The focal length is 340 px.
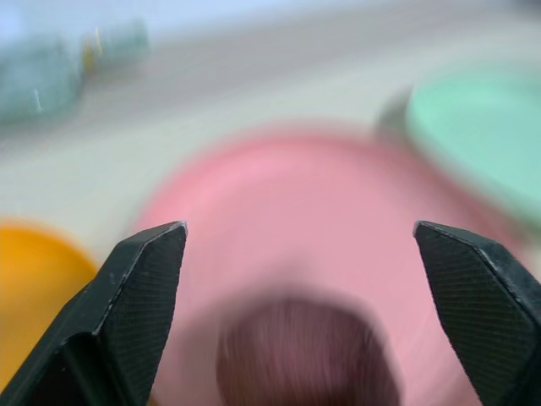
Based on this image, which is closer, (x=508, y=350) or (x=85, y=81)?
(x=508, y=350)

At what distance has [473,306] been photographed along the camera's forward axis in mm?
75

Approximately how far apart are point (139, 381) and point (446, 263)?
0.08 meters

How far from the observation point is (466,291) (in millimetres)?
77

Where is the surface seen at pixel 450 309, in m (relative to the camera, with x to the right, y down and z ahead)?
(0.046, 0.027, 0.085)

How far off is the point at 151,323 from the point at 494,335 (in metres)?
0.07

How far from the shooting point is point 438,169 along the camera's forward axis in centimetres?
22.9

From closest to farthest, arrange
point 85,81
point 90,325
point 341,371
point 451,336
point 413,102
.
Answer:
point 90,325
point 451,336
point 341,371
point 413,102
point 85,81

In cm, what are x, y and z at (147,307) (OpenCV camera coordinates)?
(-2.7, 2.3, 7.4)

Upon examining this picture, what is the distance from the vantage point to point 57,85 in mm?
339

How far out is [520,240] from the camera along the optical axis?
193 mm

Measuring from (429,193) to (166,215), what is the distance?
16.8cm

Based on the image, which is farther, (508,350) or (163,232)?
(163,232)

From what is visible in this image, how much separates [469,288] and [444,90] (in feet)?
0.92

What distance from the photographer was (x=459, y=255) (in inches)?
3.16

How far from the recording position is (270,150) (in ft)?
0.81

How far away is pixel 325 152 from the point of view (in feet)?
0.81

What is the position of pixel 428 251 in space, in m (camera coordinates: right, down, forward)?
(0.046, 0.014, 0.096)

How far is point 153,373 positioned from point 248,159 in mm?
183

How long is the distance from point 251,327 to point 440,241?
0.232 feet

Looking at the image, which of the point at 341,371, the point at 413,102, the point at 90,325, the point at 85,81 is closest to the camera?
the point at 90,325

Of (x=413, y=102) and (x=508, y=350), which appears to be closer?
(x=508, y=350)

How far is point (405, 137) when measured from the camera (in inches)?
10.57
